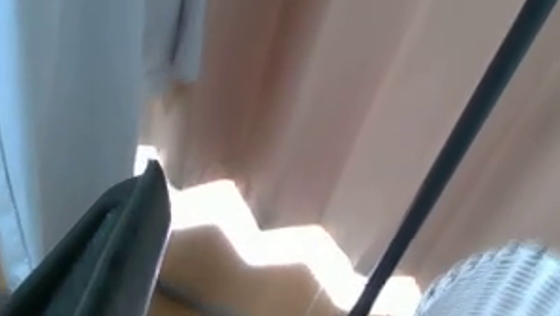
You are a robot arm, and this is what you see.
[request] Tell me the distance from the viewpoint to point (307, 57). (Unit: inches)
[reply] 33.1
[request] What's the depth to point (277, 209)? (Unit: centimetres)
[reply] 103.2
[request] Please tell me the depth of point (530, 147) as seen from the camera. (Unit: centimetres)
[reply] 79.2
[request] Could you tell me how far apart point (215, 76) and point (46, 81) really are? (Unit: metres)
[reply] 0.441
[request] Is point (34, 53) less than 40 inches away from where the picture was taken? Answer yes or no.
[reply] Yes.
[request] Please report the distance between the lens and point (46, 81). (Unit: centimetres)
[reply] 49.6
